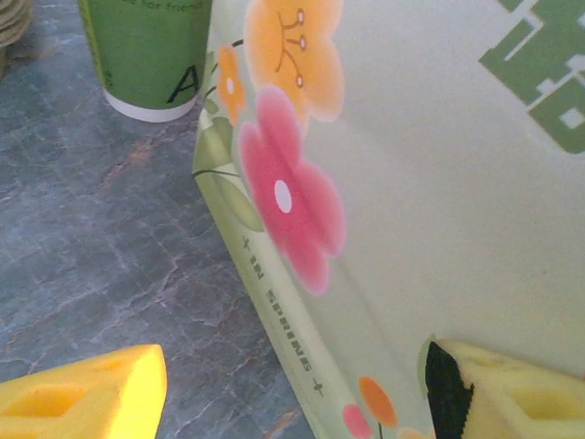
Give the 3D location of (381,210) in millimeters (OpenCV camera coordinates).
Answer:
(22, -2, 101)

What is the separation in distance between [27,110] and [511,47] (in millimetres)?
259

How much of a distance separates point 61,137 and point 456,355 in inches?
9.36

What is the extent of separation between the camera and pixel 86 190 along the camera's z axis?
0.728 feet

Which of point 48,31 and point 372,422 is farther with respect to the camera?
point 48,31

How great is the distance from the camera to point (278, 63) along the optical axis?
0.122 meters

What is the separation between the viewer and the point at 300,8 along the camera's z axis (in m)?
0.106

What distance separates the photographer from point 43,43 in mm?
264

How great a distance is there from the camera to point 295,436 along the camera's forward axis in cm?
19.2

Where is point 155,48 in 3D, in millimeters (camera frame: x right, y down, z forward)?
(-70, -87, 204)

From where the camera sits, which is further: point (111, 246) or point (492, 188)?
point (111, 246)

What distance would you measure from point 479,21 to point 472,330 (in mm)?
60

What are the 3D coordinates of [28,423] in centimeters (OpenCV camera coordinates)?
(-3.9, 3.0, 6.0)

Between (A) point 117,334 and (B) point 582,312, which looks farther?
(A) point 117,334

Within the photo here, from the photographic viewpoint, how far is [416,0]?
0.077m

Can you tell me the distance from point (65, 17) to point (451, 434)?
0.333m

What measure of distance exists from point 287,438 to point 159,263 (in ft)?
0.351

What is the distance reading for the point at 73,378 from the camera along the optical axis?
0.243 feet

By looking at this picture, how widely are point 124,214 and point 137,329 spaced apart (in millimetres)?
64

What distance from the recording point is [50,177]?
21.9 cm

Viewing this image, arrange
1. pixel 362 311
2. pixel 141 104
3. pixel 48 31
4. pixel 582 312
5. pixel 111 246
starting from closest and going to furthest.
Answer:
pixel 582 312 < pixel 362 311 < pixel 111 246 < pixel 141 104 < pixel 48 31

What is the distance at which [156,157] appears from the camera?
246mm

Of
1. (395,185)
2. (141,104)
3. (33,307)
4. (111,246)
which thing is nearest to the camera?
(395,185)
